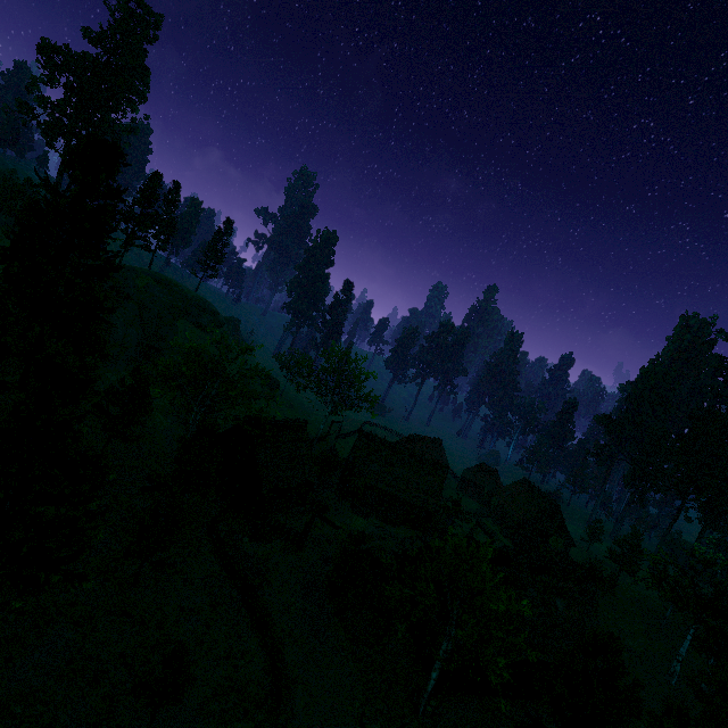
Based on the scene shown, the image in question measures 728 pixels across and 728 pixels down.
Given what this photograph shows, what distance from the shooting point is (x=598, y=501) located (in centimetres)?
7588

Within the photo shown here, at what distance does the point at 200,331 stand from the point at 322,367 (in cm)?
2706

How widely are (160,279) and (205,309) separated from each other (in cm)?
890

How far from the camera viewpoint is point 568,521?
76.5m

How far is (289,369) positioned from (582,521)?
70.0 m

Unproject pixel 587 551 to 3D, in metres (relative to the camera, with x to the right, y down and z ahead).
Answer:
(38.59, 32.31, 62.84)

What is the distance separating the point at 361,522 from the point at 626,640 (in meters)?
30.6

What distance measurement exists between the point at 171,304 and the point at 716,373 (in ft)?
357

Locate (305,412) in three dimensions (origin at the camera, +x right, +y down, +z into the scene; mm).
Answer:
(-11899, 9820, 73938)

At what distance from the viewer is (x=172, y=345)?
98.5 ft

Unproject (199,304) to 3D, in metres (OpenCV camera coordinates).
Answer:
(-30.48, -11.07, 67.50)

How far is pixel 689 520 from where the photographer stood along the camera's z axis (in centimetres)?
6341

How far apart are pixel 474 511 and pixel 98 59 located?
96.5 metres

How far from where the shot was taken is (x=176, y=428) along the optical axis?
1734 inches

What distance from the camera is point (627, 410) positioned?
7775 centimetres

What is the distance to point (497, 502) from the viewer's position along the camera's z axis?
209ft

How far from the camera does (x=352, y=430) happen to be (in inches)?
3059

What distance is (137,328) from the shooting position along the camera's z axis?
52375mm
